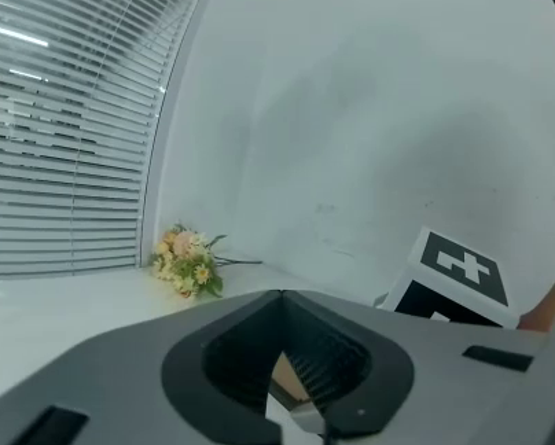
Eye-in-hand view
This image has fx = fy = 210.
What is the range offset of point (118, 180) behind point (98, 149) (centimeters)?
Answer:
5.7 cm
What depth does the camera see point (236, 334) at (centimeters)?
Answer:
8.0 cm
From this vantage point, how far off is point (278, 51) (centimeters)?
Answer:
61.8 cm
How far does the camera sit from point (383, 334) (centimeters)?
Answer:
6.6 cm
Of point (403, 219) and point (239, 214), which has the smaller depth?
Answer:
Point (403, 219)
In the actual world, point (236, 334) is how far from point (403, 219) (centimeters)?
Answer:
49.9 cm
